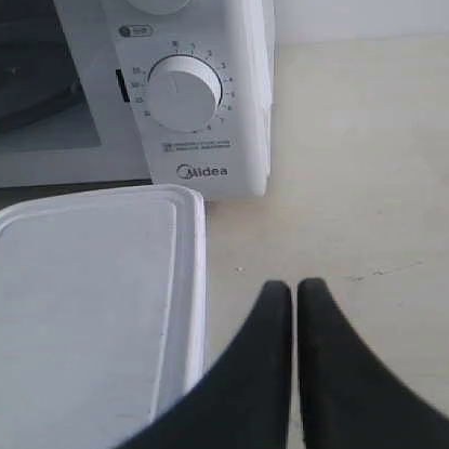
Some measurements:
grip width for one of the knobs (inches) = 1.8
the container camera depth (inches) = 10.7
